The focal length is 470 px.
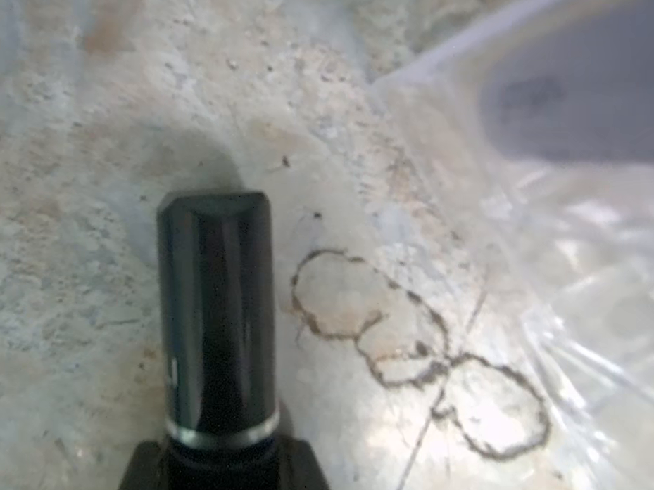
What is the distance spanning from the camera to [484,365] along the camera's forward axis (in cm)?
10.7

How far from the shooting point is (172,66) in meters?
0.08

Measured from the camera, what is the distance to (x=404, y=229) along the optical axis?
0.10 metres

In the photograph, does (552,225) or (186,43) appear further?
(552,225)

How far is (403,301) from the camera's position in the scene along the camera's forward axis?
0.331ft

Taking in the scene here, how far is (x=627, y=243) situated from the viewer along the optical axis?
0.11 m

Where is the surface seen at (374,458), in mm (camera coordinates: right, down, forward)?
(8, 40, 106)

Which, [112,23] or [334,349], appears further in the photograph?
[334,349]

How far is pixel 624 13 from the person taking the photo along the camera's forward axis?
9.8cm

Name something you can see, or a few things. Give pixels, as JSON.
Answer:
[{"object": "black lipstick", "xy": [217, 307]}]

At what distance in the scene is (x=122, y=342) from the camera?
92mm

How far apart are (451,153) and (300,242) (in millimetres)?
33

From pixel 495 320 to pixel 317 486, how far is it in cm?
4.7

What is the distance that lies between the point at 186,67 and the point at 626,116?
0.08 meters

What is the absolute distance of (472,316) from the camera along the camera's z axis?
0.10m

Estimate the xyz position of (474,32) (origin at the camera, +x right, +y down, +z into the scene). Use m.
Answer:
(0.026, -0.037, 0.093)

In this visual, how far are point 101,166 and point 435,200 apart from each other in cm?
6.5
